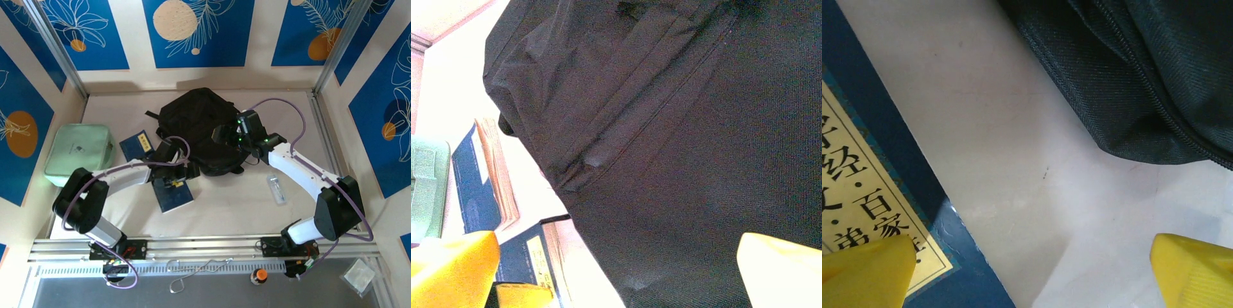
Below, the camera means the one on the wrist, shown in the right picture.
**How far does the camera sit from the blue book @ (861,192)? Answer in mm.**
94 mm

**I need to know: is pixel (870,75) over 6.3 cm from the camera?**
yes

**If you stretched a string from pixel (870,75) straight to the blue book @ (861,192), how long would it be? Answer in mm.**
43 mm

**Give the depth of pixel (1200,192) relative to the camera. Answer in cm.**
25 cm

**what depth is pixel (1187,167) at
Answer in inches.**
9 in

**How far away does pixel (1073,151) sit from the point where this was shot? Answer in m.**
0.15 m

